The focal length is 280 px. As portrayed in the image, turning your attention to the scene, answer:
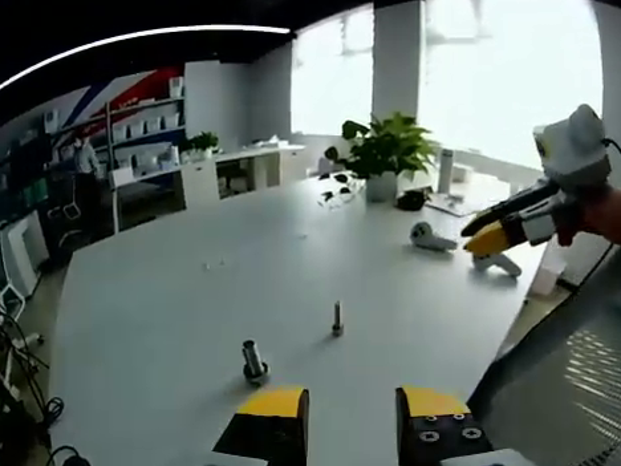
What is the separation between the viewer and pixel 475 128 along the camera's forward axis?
214.8cm

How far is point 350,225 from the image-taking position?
84.3 cm

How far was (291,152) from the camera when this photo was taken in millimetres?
3430

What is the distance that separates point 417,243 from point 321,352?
42.2 centimetres

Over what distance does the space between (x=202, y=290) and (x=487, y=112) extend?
2613mm

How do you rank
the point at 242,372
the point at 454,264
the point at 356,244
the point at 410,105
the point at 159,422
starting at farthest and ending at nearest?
the point at 410,105 → the point at 356,244 → the point at 454,264 → the point at 242,372 → the point at 159,422

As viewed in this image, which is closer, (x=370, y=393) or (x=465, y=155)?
(x=370, y=393)

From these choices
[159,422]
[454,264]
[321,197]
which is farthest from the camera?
[321,197]

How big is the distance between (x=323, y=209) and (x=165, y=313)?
65.3cm

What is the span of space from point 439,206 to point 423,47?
7.262ft

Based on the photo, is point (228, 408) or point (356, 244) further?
point (356, 244)

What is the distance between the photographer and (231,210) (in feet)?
3.420

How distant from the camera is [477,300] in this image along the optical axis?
455 mm

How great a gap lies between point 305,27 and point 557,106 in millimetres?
3713

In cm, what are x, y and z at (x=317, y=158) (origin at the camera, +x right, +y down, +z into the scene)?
(9.0, -111.0, 411.4)

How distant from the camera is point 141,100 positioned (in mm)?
4294

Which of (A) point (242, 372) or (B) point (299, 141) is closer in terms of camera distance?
(A) point (242, 372)

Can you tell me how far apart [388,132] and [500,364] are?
884mm

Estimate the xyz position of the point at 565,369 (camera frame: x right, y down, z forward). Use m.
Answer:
(1.269, 0.658, 0.845)

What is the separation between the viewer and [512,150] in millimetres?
1930

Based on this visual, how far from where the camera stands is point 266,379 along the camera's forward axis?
333mm

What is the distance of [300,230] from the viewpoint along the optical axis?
81.2cm

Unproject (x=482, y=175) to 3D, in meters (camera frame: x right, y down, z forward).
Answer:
(1.193, -0.440, 1.704)
